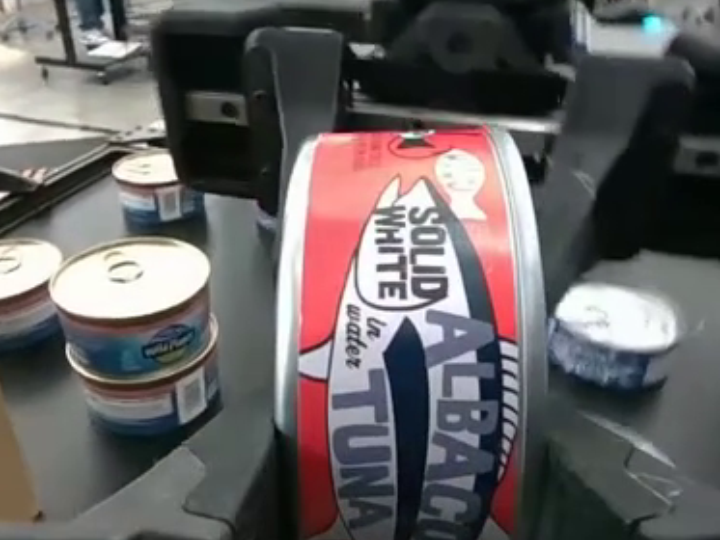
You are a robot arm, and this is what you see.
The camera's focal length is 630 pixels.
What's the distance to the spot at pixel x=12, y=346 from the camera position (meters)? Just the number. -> 0.410
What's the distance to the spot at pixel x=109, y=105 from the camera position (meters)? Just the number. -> 3.731
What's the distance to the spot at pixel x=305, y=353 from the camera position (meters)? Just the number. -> 0.079
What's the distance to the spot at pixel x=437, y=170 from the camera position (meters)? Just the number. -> 0.089
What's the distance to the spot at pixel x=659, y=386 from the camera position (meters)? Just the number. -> 0.402
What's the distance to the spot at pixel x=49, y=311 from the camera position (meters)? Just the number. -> 0.419
